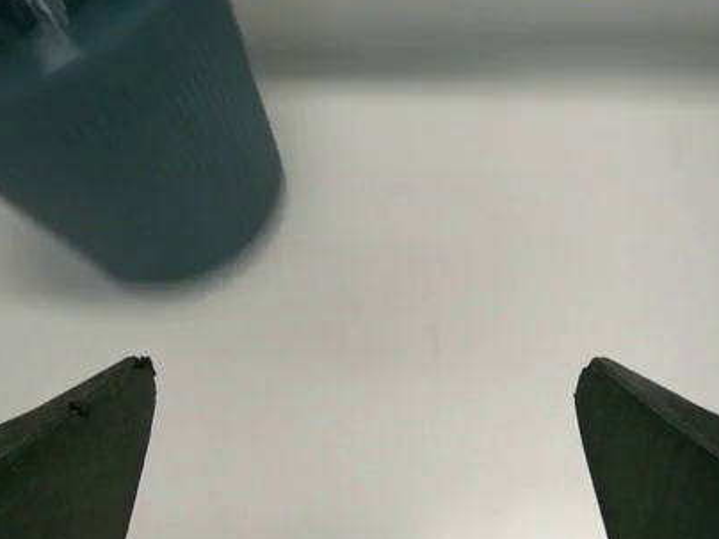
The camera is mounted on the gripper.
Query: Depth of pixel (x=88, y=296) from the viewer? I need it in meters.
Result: Approx. 0.533 m
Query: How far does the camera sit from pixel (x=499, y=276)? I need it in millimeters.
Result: Approx. 481 mm
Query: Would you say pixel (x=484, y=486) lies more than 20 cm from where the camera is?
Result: Yes
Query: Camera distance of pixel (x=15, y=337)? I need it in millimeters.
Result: Approx. 527 mm
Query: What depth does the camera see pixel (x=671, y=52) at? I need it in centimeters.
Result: Approx. 55.4 cm
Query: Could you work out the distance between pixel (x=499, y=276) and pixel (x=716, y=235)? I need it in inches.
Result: Approx. 5.9 in
